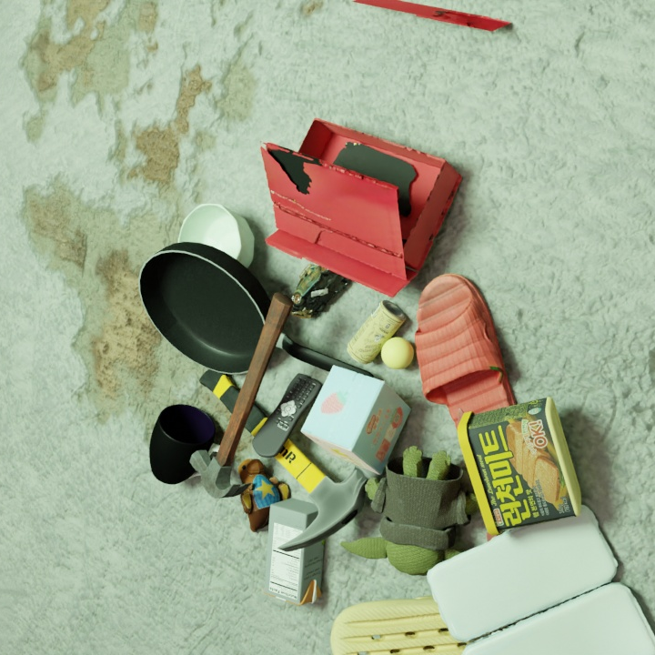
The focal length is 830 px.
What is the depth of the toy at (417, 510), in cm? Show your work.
Edges: (445, 451), (397, 569)
Actual size across the view ≈ 15.3 cm
Apparent size = sqrt((445 - 397)^2 + (569 - 451)^2) = 127 px
Depth = focal length * actual size / apparent size = 830 * 15.3 / 127 = 100.0 cm
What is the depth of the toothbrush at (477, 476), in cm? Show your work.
Edges: (463, 414), (490, 538)
Actual size across the view ≈ 14.8 cm
Apparent size = sqrt((490 - 463)^2 + (538 - 414)^2) = 127 px
Depth = focal length * actual size / apparent size = 830 * 14.8 / 127 = 96.7 cm
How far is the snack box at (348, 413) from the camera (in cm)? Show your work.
Edges: (316, 397), (398, 438)
Actual size across the view ≈ 11.1 cm
Apparent size = sqrt((398 - 316)^2 + (438 - 397)^2) = 92 px
Depth = focal length * actual size / apparent size = 830 * 11.1 / 92 = 100.1 cm
